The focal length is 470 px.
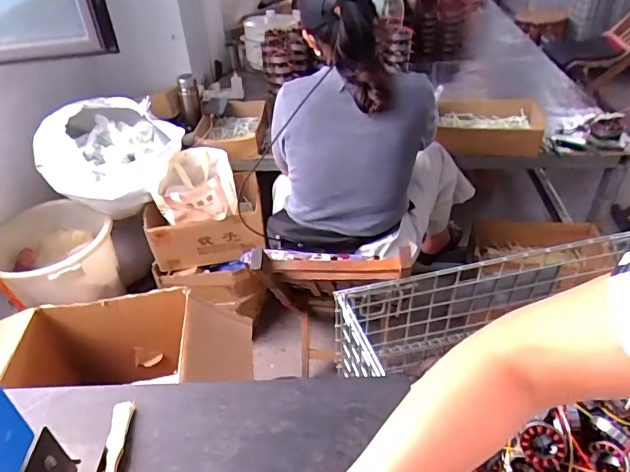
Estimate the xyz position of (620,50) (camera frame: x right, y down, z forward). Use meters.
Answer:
(1.464, -0.897, 2.406)

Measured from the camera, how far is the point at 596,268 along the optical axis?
43.27 inches

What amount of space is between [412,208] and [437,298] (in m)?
0.304

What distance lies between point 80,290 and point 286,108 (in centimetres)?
82.4

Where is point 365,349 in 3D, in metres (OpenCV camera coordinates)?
(0.089, 0.203, 0.849)

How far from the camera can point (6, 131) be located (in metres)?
1.439

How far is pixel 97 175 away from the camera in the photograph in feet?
4.469

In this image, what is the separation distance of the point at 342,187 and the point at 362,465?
2.664 feet

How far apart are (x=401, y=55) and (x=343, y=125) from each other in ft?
2.232

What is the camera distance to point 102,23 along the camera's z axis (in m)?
1.276

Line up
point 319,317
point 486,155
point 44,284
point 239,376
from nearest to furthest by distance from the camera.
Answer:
point 239,376 → point 44,284 → point 486,155 → point 319,317

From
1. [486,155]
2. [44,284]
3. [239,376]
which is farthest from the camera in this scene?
[486,155]

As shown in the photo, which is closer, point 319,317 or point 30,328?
point 30,328

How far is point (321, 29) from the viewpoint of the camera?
1039mm

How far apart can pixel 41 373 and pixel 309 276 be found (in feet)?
2.429

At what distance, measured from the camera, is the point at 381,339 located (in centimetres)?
108.3

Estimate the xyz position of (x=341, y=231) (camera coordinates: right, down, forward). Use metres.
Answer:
(0.064, -0.011, 1.175)

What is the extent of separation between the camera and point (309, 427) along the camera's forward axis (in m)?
0.549

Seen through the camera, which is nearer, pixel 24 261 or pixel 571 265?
pixel 571 265

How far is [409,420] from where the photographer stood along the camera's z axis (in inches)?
13.86

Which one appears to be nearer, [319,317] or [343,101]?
[343,101]

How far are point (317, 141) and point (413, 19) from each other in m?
1.087

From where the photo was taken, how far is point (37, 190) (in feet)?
4.860
